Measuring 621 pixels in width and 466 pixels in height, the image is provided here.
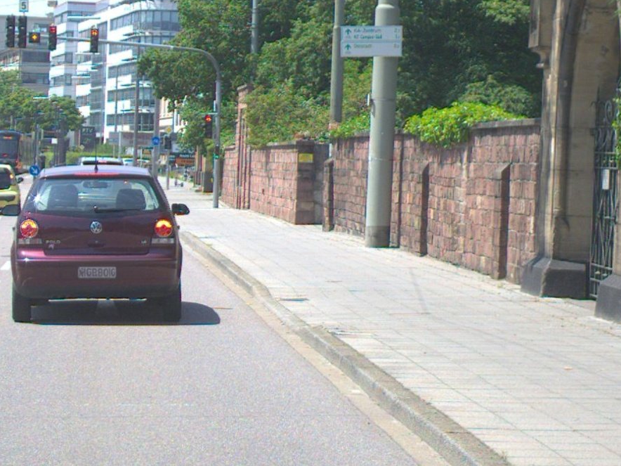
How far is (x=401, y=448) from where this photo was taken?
12673 mm

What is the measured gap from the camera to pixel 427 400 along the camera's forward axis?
14319 millimetres

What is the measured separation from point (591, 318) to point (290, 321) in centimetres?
279

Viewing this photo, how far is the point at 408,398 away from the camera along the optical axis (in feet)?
48.5

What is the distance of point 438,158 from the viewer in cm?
3801

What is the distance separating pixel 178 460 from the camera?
12149mm

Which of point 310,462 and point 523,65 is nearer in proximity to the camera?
point 310,462

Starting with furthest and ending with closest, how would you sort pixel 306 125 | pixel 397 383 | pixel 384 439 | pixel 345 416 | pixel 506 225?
1. pixel 306 125
2. pixel 506 225
3. pixel 397 383
4. pixel 345 416
5. pixel 384 439

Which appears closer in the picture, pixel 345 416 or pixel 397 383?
pixel 345 416

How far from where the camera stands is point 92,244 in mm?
21732

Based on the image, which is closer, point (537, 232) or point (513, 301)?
point (513, 301)

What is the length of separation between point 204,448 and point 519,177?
17.2 metres

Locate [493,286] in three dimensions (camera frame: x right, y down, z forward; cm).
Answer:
(204, 59, 2696)

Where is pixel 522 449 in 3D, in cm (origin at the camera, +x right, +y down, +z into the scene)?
(104, 106, 1192)

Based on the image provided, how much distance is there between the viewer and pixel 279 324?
22003 millimetres

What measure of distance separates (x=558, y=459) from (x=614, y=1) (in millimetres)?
14071

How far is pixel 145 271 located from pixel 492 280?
7.63 meters

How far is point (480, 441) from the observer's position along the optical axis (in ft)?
40.5

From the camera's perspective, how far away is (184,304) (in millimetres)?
24638

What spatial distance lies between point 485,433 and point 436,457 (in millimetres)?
372

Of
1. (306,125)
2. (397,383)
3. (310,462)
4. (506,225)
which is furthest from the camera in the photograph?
(306,125)

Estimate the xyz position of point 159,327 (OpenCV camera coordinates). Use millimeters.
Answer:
(-1350, 840, 21571)

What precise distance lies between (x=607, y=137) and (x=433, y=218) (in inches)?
494
